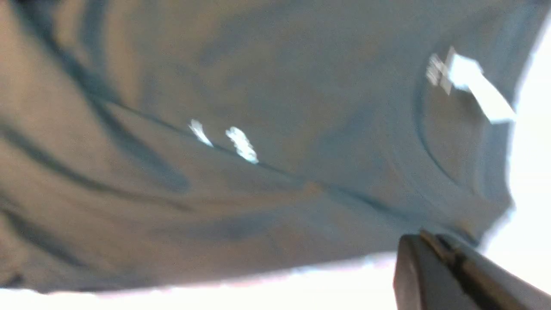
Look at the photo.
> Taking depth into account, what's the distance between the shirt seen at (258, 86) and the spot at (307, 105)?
roughly 3.9 centimeters
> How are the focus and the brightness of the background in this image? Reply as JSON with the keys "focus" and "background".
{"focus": "blurry", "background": "very bright, overexposed white"}
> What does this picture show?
A blurry close view of a dark grey-brown garment, likely a shirt, lying on a bright white surface, with a dark gripper part at the lower right corner.
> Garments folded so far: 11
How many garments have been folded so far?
So far, 11 garments have been folded.
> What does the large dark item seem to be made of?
It seems to be made of soft fabric.
